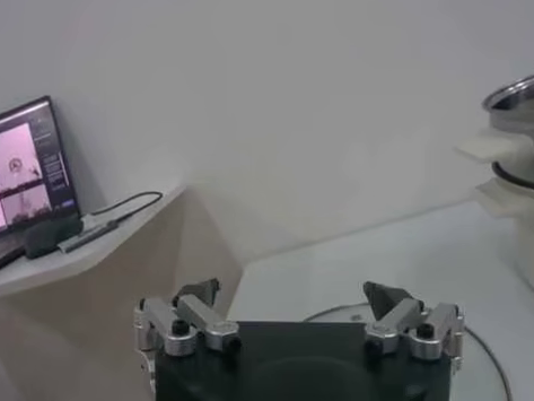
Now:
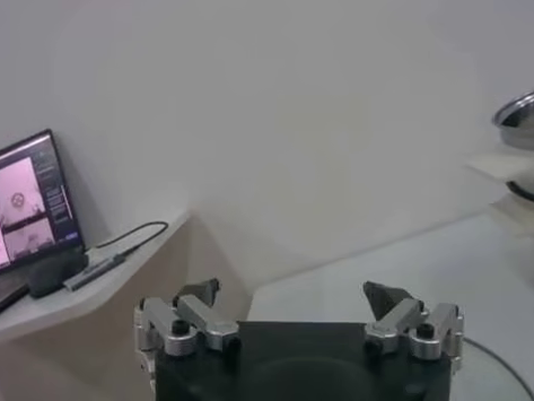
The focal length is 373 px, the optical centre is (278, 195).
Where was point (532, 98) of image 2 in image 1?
[524, 85]
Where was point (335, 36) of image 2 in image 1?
[337, 15]
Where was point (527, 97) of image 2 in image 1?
[519, 84]
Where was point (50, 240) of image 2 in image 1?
[46, 206]
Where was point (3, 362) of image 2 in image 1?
out of view
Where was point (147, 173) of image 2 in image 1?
[144, 144]
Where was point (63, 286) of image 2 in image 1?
[57, 248]
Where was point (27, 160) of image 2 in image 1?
[25, 126]
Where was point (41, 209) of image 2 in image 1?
[38, 175]
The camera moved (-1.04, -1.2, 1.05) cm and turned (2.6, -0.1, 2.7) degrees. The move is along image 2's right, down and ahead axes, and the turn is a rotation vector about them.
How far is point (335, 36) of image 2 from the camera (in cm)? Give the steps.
Match in image 1: (337, 15)
Lens distortion: small
Without the rotation = (337, 15) rotated by (-2.6, 0.1, -2.7) degrees = (328, 33)
Disparity in x = 328 - 335 = -7 px, too small to triangulate
Estimated depth ≈ 63.9 cm
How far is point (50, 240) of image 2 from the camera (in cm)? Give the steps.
Match in image 1: (46, 206)
Lens distortion: small
Without the rotation = (46, 206) rotated by (-2.6, 0.1, -2.7) degrees = (47, 234)
Disparity in y = 234 - 240 = -6 px, too small to triangulate
Estimated depth ≈ 72.6 cm
